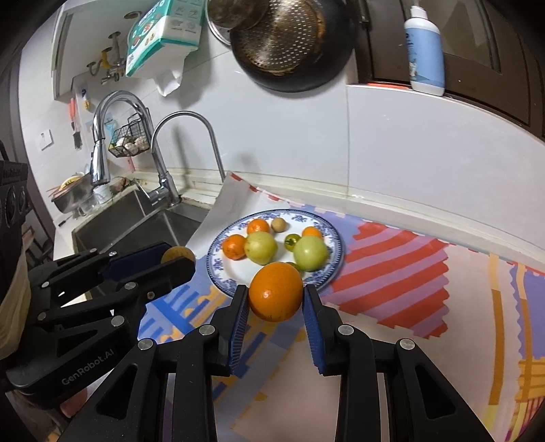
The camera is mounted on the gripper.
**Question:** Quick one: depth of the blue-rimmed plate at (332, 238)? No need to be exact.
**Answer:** Depth: 0.33 m.

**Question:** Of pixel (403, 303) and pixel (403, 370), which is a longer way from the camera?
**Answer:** Pixel (403, 303), by depth.

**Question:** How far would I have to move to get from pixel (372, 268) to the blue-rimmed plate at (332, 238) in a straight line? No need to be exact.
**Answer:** It's about 0.08 m.

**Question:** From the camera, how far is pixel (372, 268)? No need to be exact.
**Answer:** 0.28 m or so.

